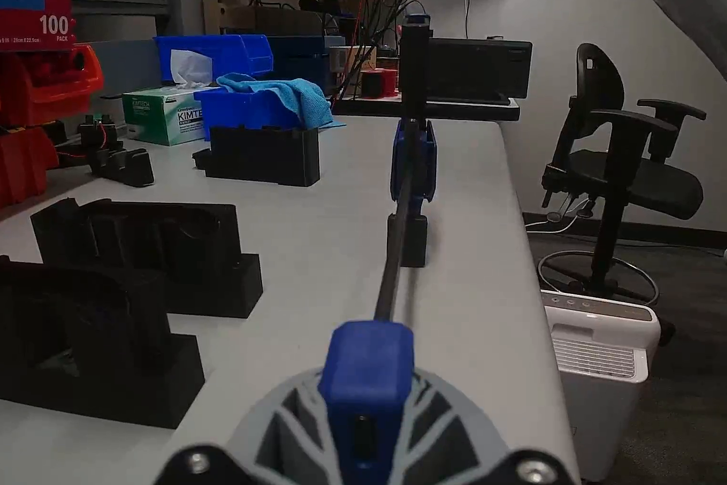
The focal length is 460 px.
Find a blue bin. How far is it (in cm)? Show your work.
Location: (224, 109)
Edge pixels: (202, 115), (283, 103)
Span in pixels = sqrt((283 - 202)**2 + (115 - 103)**2) = 82 px
True span ~ 12.5 cm
Distance from the camera = focal length * true span / span in pixels = 460 * 12.5 / 82 = 70.1 cm
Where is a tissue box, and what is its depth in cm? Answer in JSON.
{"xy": [164, 116], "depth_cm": 66.8}
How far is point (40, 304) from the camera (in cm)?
18.2
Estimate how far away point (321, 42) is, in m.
1.066
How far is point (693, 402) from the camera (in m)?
1.341
